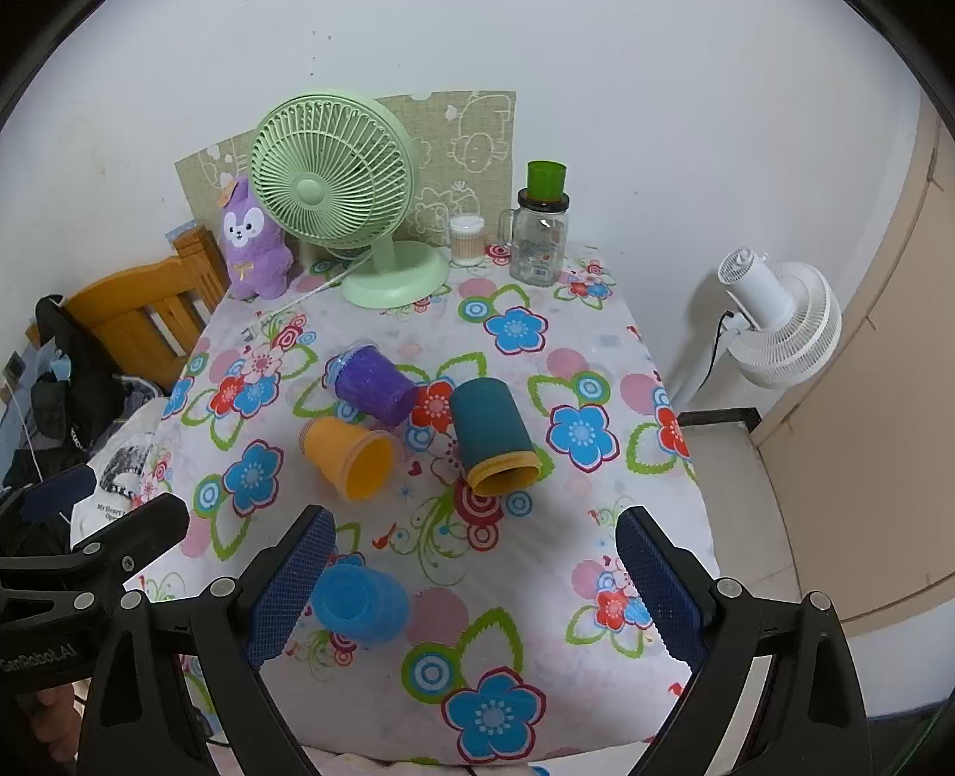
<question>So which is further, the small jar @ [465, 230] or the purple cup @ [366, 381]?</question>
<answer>The small jar lies farther out.</answer>
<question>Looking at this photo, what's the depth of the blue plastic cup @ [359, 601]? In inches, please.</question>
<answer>Approximately 8.7 inches.</answer>
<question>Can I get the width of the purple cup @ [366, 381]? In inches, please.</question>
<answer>My estimate is 2.4 inches.</answer>
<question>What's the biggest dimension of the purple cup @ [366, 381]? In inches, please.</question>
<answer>It comes to about 3.8 inches.</answer>
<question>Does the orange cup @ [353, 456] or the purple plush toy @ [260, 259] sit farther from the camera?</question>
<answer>The purple plush toy, by depth.</answer>
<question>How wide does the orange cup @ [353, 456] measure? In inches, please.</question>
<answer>I'd say 3.5 inches.</answer>
